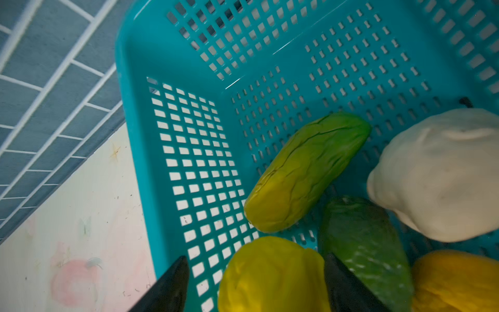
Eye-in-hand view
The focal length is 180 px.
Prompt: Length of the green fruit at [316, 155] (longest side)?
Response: roughly 4.4 inches

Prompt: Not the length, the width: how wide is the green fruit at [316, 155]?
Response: roughly 1.7 inches

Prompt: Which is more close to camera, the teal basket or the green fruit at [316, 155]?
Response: the green fruit

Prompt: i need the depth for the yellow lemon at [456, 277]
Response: roughly 3.8 inches

